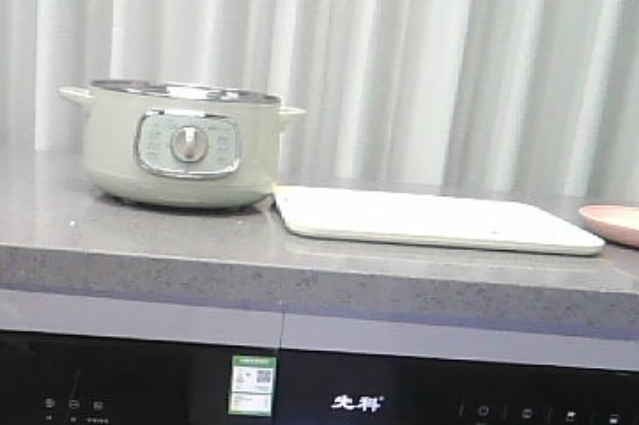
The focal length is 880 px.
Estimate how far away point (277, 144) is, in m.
1.067
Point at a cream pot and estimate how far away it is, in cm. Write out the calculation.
Position in the image: (165, 142)
Edge pixels: (84, 138), (278, 151)
Size in pixels = √((278 - 84)² + (151 - 138)²) = 194 px
Real size ≈ 23.0 cm
Distance = focal length × real size / size in pixels = 880 × 23.0 / 194 = 104.3 cm
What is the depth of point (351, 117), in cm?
140.5
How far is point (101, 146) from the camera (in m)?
1.016
